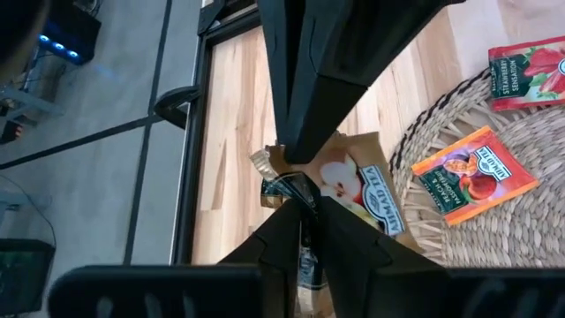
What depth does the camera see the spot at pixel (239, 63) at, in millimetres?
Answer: 463 mm
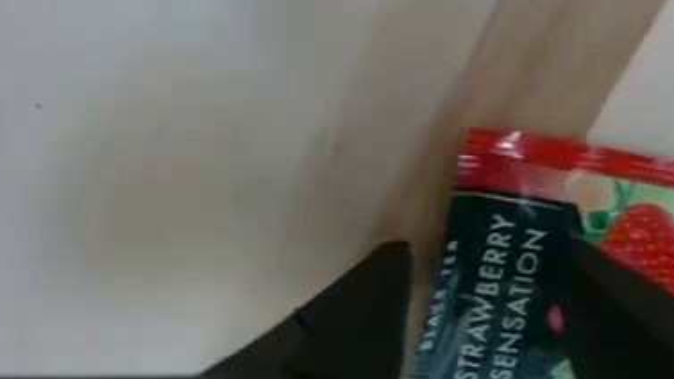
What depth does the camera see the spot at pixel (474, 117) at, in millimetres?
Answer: 87 mm
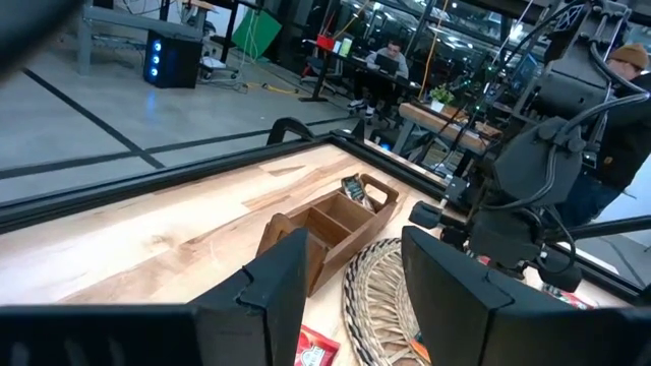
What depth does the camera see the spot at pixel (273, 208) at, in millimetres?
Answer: 484 mm
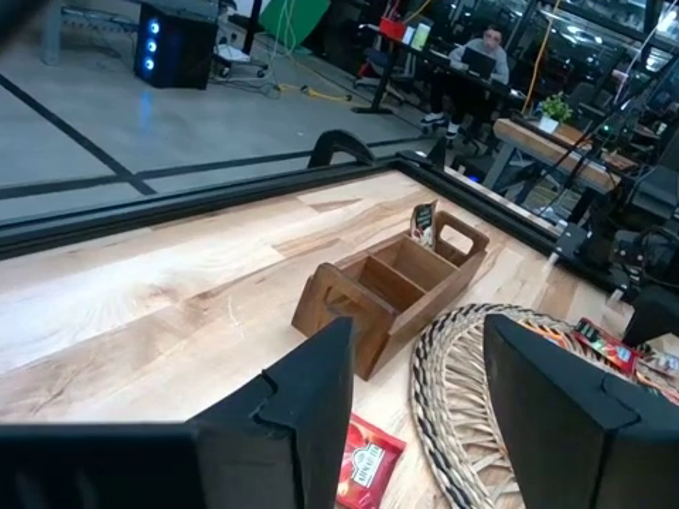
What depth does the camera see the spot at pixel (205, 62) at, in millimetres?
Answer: 3504 mm
